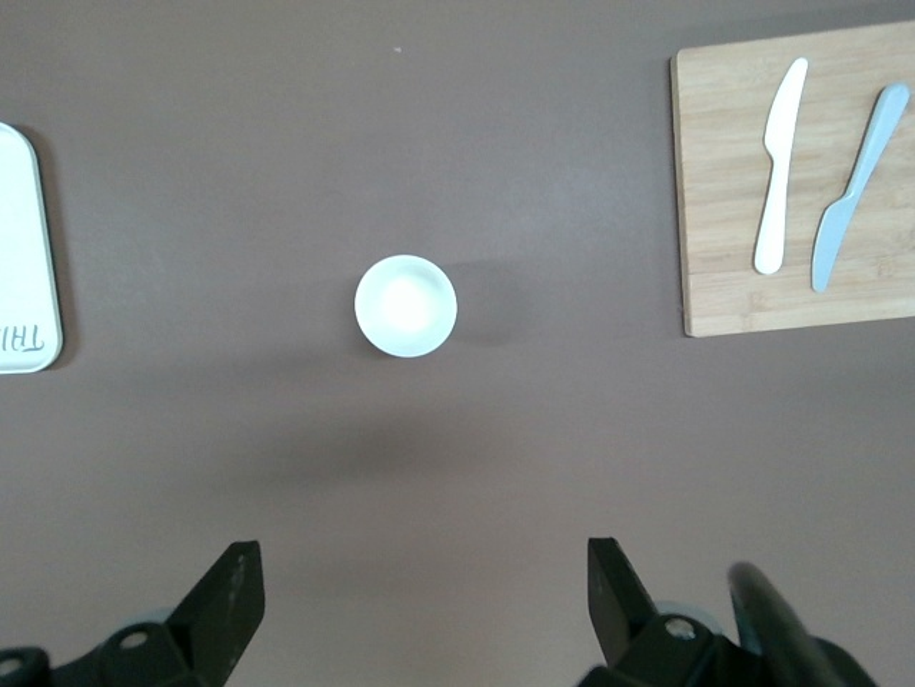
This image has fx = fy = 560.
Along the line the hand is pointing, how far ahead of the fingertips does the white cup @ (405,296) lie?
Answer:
28.4 cm
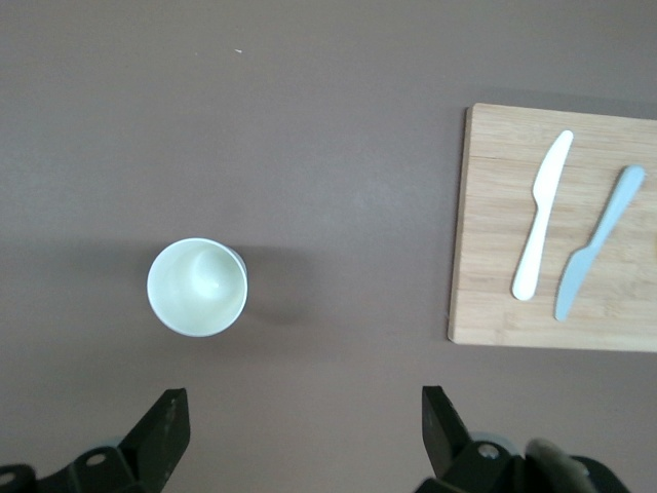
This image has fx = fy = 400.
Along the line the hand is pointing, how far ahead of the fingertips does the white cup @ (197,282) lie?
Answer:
21.6 cm
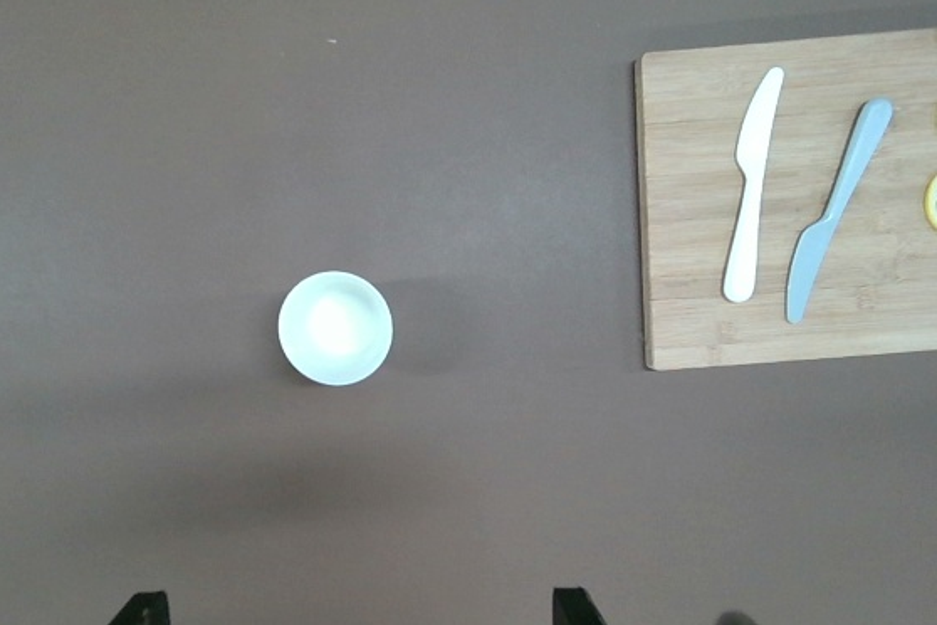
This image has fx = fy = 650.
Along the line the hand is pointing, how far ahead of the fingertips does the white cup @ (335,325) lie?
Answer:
30.1 cm
